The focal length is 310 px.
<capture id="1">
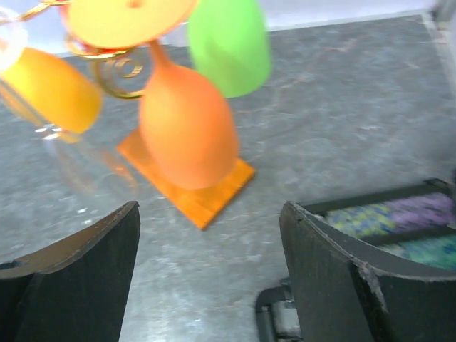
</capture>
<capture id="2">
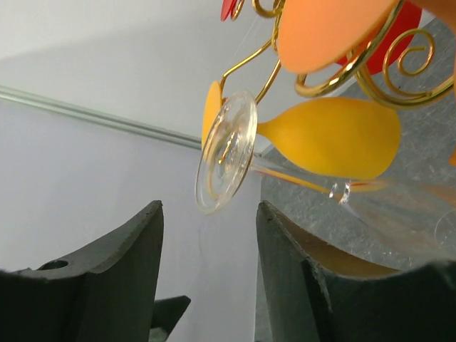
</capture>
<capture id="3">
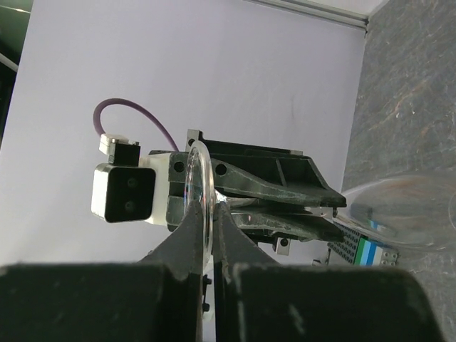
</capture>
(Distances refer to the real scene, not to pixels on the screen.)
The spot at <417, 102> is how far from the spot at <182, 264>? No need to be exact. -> 68 cm
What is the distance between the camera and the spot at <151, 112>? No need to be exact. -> 85 cm
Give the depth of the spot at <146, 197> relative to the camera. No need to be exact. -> 24 cm
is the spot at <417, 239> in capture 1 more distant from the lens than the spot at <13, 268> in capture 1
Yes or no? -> yes
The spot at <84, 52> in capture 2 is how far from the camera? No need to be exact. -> 66 cm
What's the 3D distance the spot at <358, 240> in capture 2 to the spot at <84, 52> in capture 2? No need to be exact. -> 67 cm
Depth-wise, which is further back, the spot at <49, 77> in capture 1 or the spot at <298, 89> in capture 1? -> the spot at <298, 89> in capture 1
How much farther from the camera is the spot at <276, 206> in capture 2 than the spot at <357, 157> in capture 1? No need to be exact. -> 34 cm
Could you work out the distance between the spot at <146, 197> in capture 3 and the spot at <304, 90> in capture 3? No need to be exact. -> 79 cm
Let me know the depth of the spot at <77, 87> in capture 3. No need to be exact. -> 82 cm
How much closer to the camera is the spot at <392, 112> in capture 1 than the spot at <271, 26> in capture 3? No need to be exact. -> 41 cm
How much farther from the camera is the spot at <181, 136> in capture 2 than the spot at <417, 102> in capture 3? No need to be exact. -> 33 cm
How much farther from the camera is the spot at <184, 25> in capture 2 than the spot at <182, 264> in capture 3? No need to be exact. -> 50 cm
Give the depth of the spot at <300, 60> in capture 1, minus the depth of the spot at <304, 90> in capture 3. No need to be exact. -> -36 cm
